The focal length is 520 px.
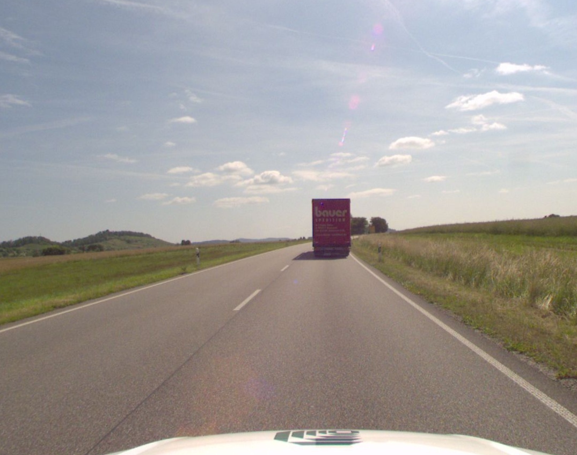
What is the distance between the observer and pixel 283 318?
9.55 metres

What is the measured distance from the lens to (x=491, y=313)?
952 cm

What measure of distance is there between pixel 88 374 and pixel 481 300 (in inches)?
311

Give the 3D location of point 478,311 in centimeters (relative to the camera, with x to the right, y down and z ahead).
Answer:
(370, 161, 994)

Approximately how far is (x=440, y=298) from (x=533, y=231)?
81.6 feet

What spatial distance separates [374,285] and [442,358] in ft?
30.3

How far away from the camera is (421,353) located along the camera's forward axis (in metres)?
6.52

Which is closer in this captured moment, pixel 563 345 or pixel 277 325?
pixel 563 345

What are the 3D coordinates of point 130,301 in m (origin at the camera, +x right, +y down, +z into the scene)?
(-3.88, 1.82, 13.03)

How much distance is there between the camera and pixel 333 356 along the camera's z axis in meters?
6.54

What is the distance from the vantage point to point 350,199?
33.5m

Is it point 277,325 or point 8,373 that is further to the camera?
point 277,325

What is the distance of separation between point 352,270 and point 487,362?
16.0 metres

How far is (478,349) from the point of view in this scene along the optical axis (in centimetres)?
673

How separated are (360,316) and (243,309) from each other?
2568 millimetres

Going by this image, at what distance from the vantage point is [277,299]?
1254 centimetres

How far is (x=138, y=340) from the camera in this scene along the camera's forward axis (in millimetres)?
7904

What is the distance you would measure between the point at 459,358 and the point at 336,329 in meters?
2.47

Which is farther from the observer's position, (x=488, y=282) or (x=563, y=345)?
(x=488, y=282)

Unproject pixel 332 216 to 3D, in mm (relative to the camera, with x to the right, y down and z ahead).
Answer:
(2940, -688, 33892)

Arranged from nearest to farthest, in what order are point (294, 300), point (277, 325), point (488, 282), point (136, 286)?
1. point (277, 325)
2. point (294, 300)
3. point (488, 282)
4. point (136, 286)

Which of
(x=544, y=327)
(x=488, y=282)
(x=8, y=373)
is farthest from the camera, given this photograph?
(x=488, y=282)

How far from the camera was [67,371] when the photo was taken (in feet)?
20.2
